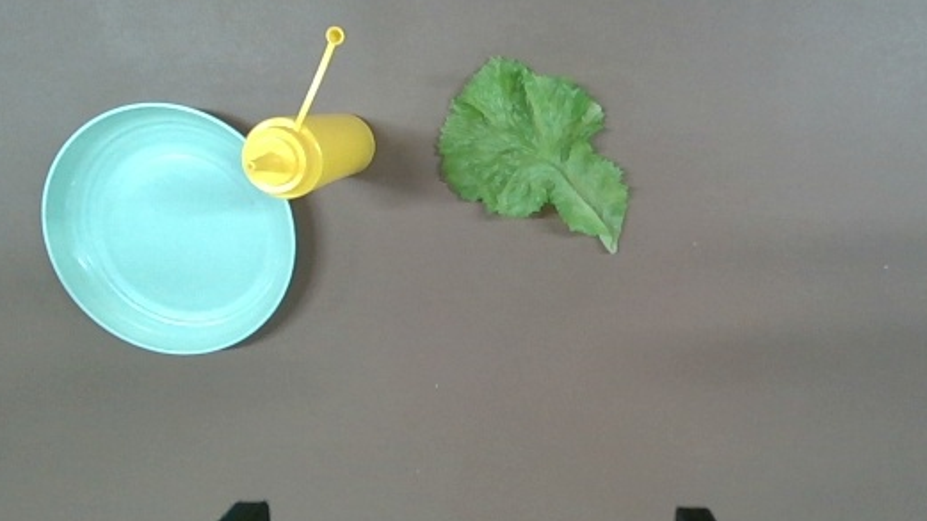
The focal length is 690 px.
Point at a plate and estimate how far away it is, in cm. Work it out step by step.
Position in the image: (169, 249)
Edges: (92, 122), (239, 340)
Span in the image = √((239 − 92)² + (340 − 122)²) = 263 px
Physical span ≈ 19.9 cm
Depth = focal length × physical span ÷ span in the image = 690 × 19.9 ÷ 263 = 52.2 cm
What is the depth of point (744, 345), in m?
0.57
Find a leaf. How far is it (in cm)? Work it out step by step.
Position in the image: (516, 153)
Edges: (447, 117), (621, 175)
Span in the image = √((621 − 447)² + (175 − 117)²) = 183 px
Physical span ≈ 14.1 cm
Depth = focal length × physical span ÷ span in the image = 690 × 14.1 ÷ 183 = 53.2 cm
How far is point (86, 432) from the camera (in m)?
0.60
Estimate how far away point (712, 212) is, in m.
0.55
